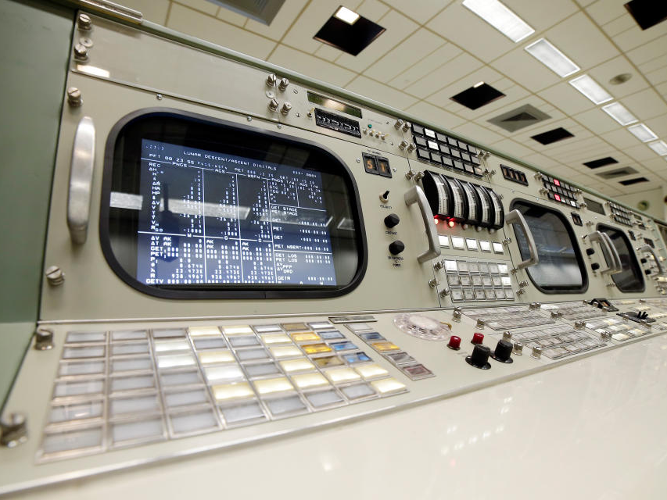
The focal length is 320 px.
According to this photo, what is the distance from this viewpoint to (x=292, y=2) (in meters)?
3.01

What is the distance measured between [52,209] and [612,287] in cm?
262

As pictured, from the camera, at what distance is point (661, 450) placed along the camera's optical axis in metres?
0.46

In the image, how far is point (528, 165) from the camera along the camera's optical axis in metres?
1.79

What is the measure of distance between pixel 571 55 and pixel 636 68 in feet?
3.34

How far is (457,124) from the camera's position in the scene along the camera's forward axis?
5.55 m

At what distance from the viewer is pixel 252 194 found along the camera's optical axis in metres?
0.89

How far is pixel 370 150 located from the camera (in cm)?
113

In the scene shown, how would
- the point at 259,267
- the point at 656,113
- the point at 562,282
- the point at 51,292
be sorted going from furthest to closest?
the point at 656,113 → the point at 562,282 → the point at 259,267 → the point at 51,292

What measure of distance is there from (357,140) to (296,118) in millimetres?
235

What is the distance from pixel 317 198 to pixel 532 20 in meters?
3.67

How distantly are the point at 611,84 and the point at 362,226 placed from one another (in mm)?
5325

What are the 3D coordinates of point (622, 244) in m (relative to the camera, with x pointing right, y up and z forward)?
(2.27, 0.04, 2.52)

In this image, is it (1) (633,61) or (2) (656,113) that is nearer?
(1) (633,61)

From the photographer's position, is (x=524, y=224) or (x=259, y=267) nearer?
(x=259, y=267)

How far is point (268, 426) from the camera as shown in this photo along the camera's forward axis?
0.39 m

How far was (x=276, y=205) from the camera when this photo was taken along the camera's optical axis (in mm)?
922

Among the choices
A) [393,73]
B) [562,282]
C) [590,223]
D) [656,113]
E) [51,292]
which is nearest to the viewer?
[51,292]

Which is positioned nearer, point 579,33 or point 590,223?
point 590,223

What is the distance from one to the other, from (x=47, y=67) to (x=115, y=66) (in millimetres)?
127

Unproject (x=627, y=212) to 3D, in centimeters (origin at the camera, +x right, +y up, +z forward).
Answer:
(247, 31, 270)

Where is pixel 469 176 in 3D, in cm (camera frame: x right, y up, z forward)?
(60, 33, 142)

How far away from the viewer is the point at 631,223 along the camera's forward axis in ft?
8.72
